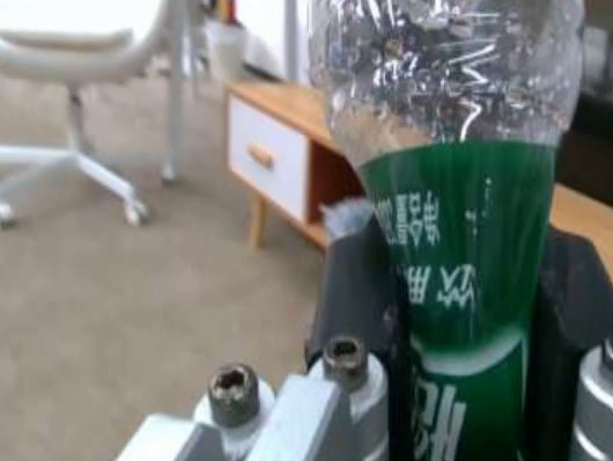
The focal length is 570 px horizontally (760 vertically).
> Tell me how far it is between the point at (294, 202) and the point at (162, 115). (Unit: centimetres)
Roughly 171.6 centimetres in a straight line.
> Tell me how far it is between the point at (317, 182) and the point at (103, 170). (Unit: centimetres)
Roughly 85.5 centimetres in a straight line.
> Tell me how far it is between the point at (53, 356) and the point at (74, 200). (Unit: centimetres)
Roughly 81.0 centimetres in a straight line.
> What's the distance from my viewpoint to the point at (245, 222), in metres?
That's 2.027 metres.
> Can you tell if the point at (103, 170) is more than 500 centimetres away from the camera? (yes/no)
no
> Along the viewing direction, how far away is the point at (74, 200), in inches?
It's about 81.1 inches away.
